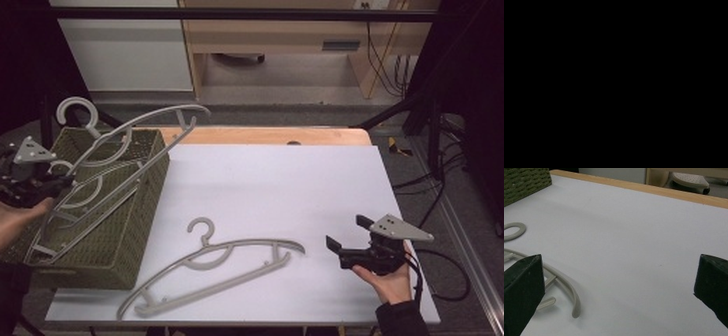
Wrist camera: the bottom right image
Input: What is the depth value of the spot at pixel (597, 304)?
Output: About 217 mm
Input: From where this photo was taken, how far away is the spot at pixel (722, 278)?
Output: About 81 mm
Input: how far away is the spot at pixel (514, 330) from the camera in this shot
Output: About 65 mm
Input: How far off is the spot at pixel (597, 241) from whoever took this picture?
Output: About 309 mm
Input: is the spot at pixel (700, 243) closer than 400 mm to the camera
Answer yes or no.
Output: Yes
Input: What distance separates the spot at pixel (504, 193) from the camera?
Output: About 413 mm
